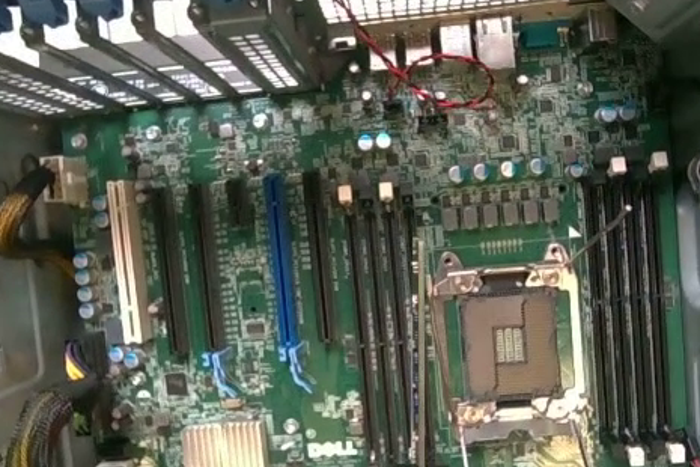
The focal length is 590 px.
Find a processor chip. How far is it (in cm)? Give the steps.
Location: (512, 360)
Endpoints: (507, 293), (515, 400)
Apparent size = √((515 − 507)² + (400 − 293)²) = 107 px
Actual size ≈ 5.7 cm
Distance from the camera = focal length × actual size / apparent size = 590 × 5.7 / 107 = 31.4 cm
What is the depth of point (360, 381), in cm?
32.0
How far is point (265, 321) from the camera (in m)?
0.322
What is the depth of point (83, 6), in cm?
19.9
